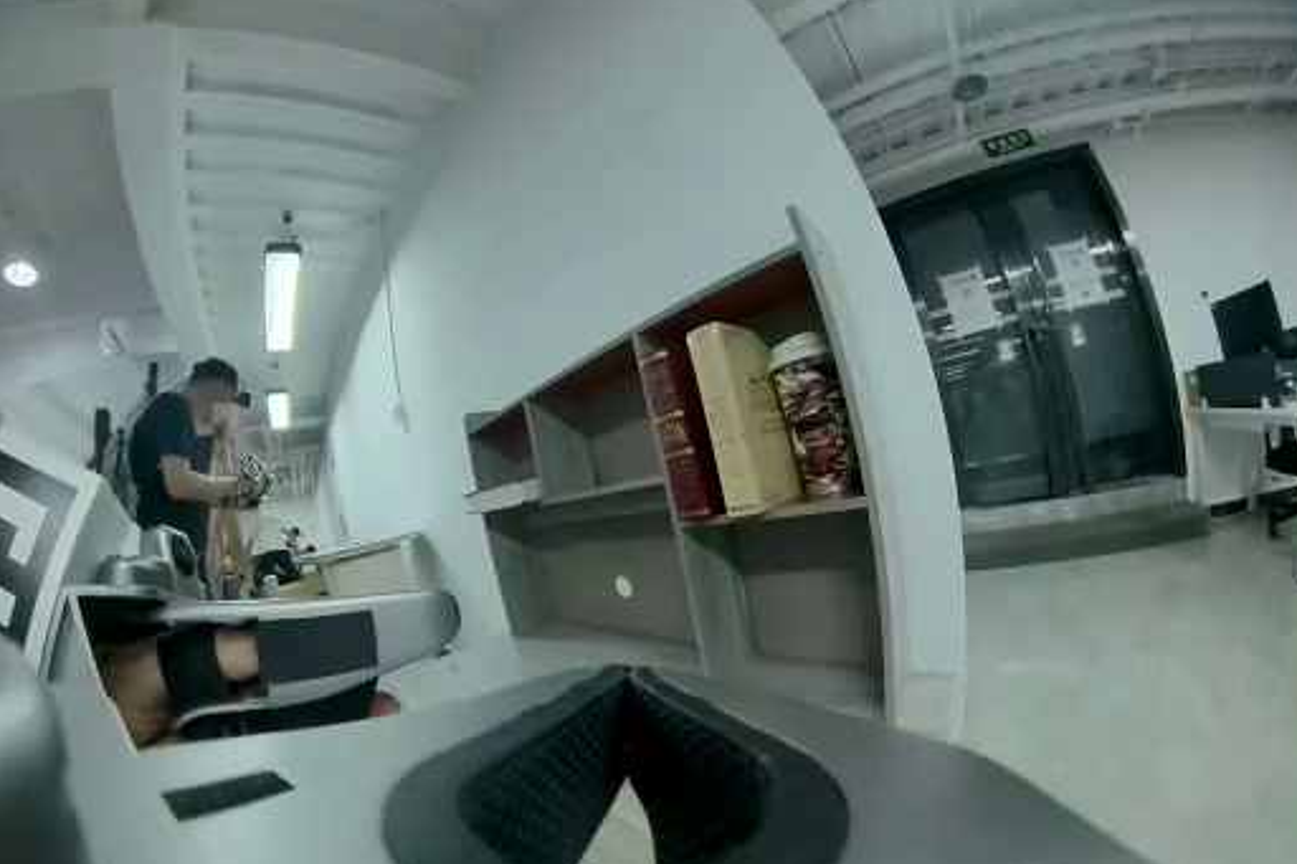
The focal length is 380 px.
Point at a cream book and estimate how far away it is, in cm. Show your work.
Position in the image: (743, 416)
Opposite edges: (720, 322), (766, 509)
Apparent span = sqrt((766 - 720)^2 + (509 - 322)^2) = 193 px
Physical span: about 21.9 cm
Depth = focal length * physical span / apparent span = 380 * 21.9 / 193 = 43.1 cm
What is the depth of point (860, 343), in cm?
44.7
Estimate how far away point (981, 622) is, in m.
1.520
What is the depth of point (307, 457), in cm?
344.3
